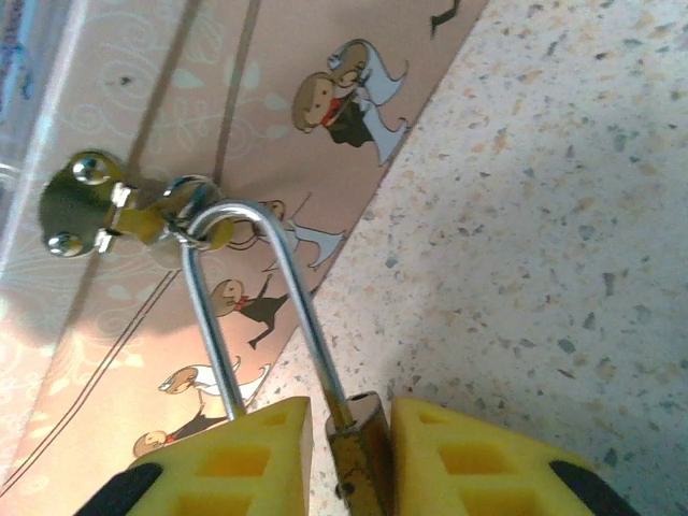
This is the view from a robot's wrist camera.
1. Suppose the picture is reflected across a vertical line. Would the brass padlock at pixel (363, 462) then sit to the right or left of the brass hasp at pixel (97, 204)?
left
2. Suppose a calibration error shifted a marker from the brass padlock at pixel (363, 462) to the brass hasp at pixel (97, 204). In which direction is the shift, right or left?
left
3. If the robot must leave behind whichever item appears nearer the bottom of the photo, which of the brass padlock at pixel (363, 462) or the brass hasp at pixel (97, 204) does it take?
the brass hasp
